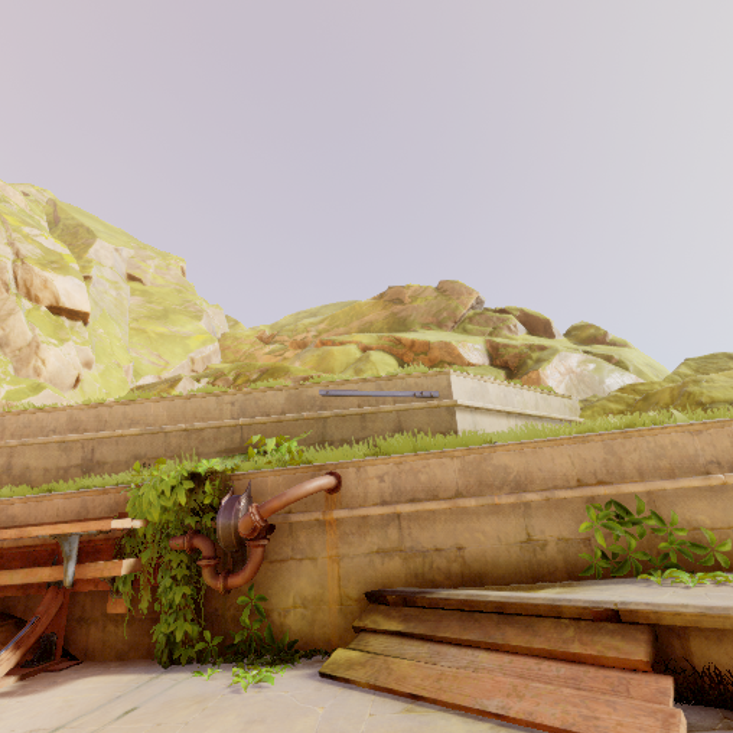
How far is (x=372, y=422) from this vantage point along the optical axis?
7.68m

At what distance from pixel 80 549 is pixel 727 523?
733 cm

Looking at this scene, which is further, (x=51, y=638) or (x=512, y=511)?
(x=51, y=638)

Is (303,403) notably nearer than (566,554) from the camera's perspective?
No

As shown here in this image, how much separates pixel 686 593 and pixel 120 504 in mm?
6195

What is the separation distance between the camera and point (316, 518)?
5398 mm

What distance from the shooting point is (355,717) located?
11.3ft

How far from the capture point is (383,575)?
5.16 m

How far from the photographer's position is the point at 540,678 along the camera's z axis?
3342mm

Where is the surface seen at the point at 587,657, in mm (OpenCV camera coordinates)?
(1555, 2027, 3358)

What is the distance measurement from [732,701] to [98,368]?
1535 cm

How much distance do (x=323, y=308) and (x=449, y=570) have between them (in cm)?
2324

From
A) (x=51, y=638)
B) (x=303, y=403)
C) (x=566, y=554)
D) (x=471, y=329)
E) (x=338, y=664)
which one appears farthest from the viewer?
(x=471, y=329)

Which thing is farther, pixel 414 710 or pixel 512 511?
pixel 512 511

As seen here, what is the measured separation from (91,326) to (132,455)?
30.3 ft

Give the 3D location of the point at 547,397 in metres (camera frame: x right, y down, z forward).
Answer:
(3.90, 0.65, 9.94)

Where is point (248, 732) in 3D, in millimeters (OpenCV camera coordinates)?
(-808, 2515, 3377)

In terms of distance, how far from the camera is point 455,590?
4.60 meters

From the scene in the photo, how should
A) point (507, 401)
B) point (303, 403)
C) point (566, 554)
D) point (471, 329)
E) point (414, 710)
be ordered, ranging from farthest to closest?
point (471, 329), point (507, 401), point (303, 403), point (566, 554), point (414, 710)

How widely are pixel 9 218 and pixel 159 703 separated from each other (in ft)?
49.5

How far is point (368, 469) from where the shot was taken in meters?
5.51

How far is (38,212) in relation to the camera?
17.5 meters

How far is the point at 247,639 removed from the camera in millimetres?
5325
